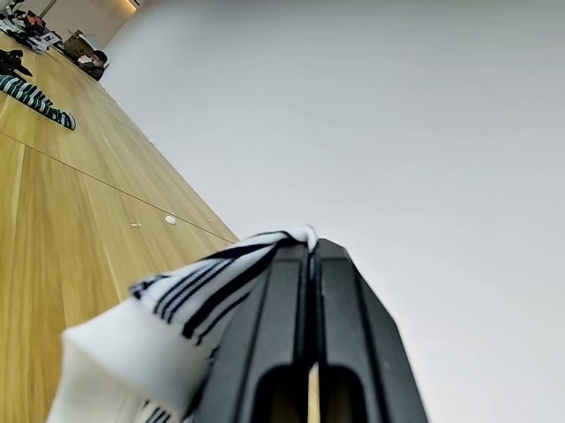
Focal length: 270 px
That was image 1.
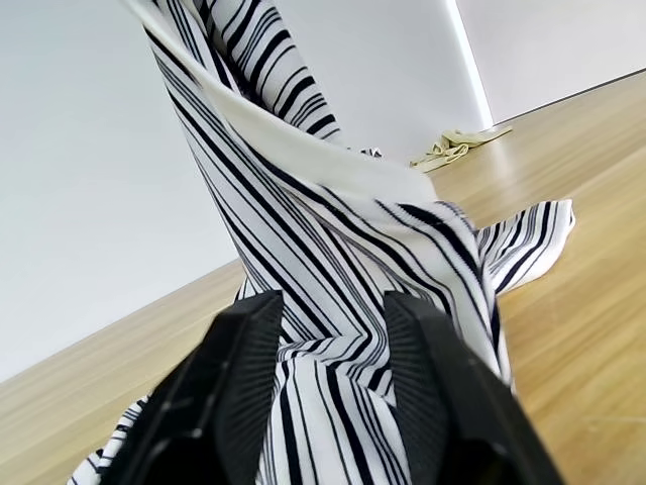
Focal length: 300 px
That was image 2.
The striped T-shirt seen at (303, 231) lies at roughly 16cm from the camera.
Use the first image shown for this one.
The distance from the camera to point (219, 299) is 8cm.
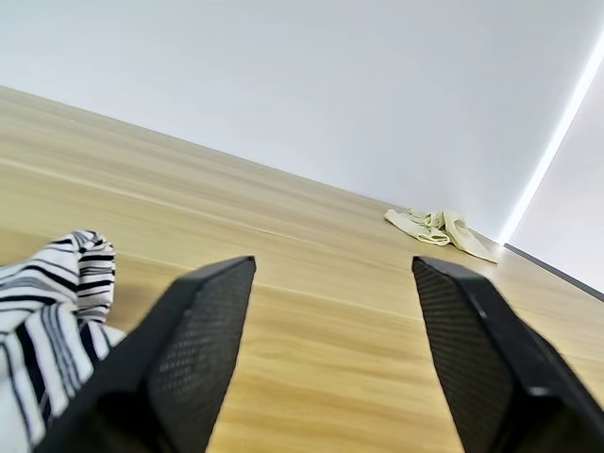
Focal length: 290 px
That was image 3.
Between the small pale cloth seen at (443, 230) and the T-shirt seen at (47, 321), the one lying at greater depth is the small pale cloth.
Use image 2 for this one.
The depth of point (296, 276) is 18cm.
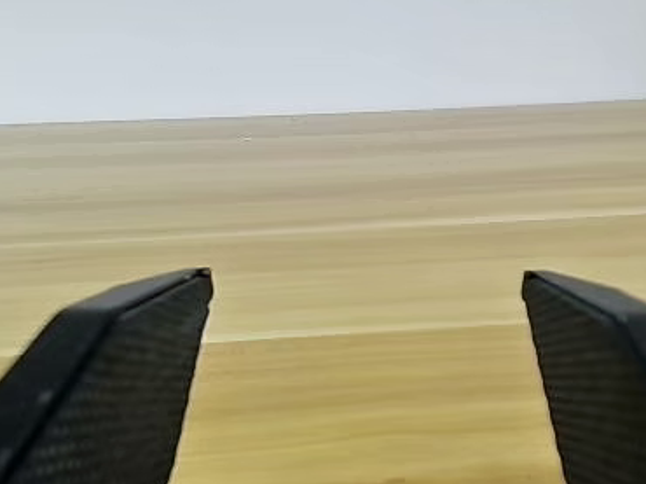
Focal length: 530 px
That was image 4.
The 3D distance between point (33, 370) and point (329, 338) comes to 17cm.
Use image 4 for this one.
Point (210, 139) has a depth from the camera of 53cm.
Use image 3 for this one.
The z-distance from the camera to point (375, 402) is 17cm.
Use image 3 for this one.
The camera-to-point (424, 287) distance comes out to 9cm.
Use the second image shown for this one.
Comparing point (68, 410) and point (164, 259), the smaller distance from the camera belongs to point (68, 410).
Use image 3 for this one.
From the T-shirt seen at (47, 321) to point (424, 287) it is 15cm.
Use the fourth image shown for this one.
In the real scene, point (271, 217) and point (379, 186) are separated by 9cm, point to point.
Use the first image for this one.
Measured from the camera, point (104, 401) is 9cm away.
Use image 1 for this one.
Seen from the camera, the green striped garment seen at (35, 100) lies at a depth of 67cm.
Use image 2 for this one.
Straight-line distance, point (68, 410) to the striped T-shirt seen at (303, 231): 35cm.
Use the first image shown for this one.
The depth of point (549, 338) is 43cm.
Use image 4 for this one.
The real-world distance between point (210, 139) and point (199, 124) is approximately 6cm.
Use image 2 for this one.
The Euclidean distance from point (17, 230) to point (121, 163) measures 22cm.
